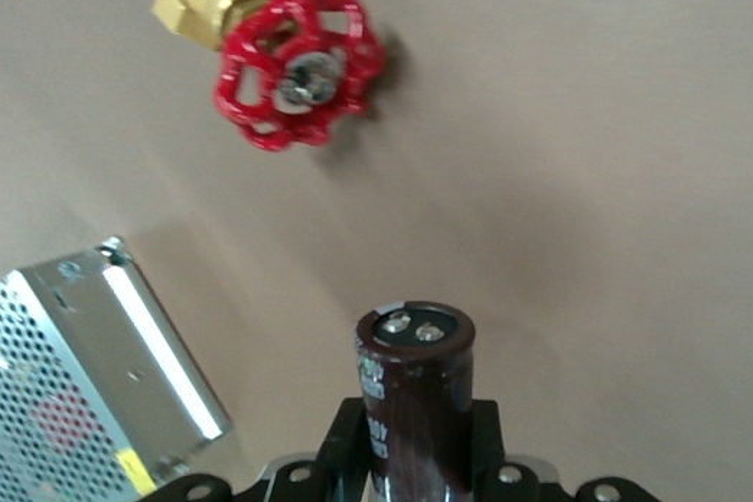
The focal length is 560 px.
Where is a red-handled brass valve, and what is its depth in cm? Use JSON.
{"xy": [315, 68], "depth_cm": 15.2}
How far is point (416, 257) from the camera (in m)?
0.193
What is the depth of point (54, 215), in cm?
24.8
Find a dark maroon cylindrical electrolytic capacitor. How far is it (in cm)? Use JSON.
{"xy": [411, 342], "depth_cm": 13.3}
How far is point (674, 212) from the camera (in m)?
0.162
